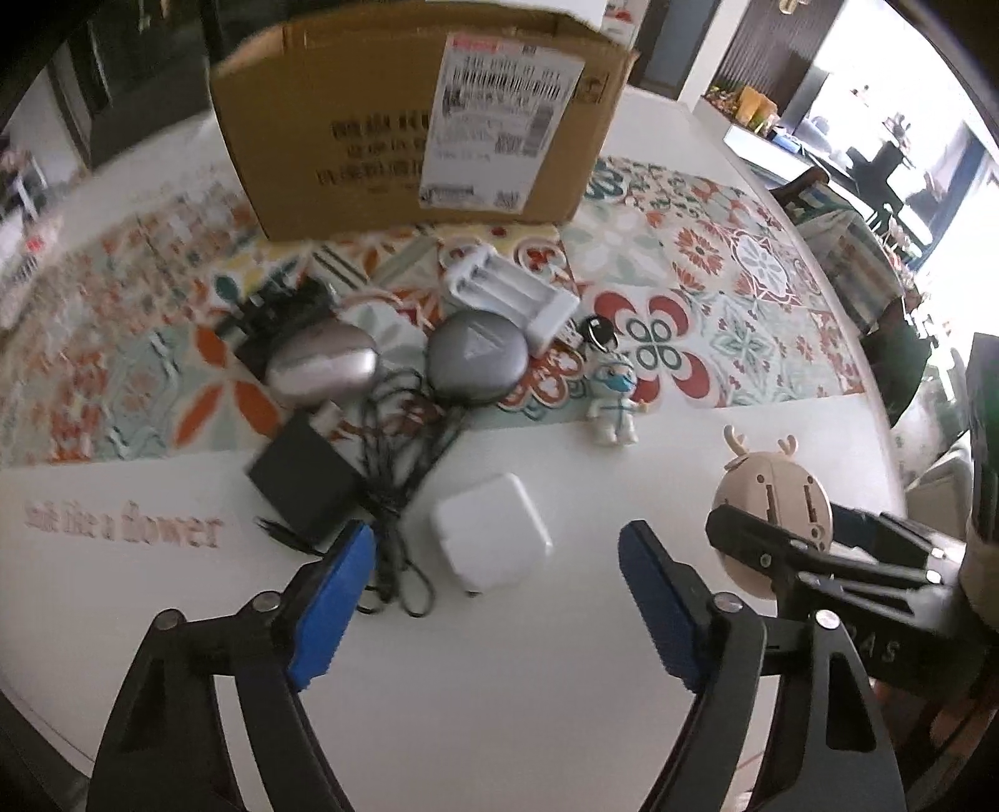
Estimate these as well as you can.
Which side, right or left, should the arm veer to avoid clipping the patterned cloth near column 761, row 320? Left
If each half of the frame held a separate inventory, which half's inventory, right or left, would be missing the patterned cloth near column 761, row 320? Left
